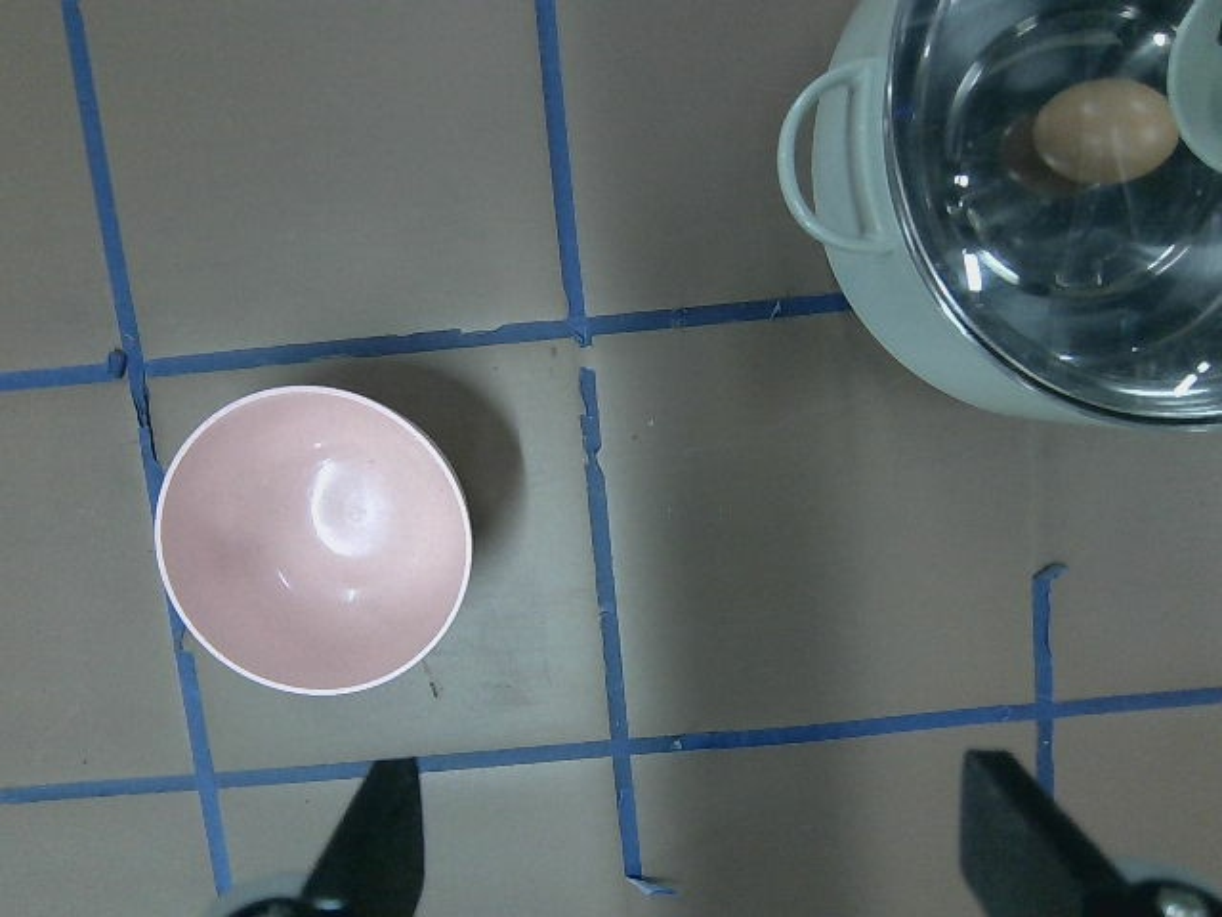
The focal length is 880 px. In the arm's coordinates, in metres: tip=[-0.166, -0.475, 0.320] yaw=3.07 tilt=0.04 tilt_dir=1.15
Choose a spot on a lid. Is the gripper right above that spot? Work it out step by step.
Lid: at (1062, 220)
Going straight down, the gripper lands at: (647, 480)
Error right in the picture ≈ 0.190 m
Error up in the picture ≈ 0.128 m
Picture right, in the arm's axes = (cos(yaw), sin(yaw)) = (cos(3.07), sin(3.07)) = (-0.997, 0.072)
Picture up, in the arm's axes = (-sin(yaw), cos(yaw)) = (-0.072, -0.997)
Move = error right × picture right + error up × picture up = 0.190 × (-0.997, 0.072) + 0.128 × (-0.072, -0.997) = (-0.199, -0.114) m
Goal = tip + move = (-0.166, -0.475) + (-0.199, -0.114) = (-0.365, -0.589) m
Length of the move = √((-0.199)² + (-0.114)²) = 0.229 m
Lined up (within 0.02 m)? 0.229 ≥ 0.02, so no
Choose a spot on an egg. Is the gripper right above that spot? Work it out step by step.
Egg: at (1104, 132)
Going straight down, the gripper lands at: (647, 480)
Error right in the picture ≈ 0.191 m
Error up in the picture ≈ 0.161 m
Picture right, in the arm's axes = (cos(yaw), sin(yaw)) = (cos(3.07), sin(3.07)) = (-0.997, 0.072)
Picture up, in the arm's axes = (-sin(yaw), cos(yaw)) = (-0.072, -0.997)
Move = error right × picture right + error up × picture up = 0.191 × (-0.997, 0.072) + 0.161 × (-0.072, -0.997) = (-0.202, -0.147) m
Goal = tip + move = (-0.166, -0.475) + (-0.202, -0.147) = (-0.368, -0.622) m
Length of the move = √((-0.202)² + (-0.147)²) = 0.250 m
Lined up (within 0.02 m)? 0.250 ≥ 0.02, so no
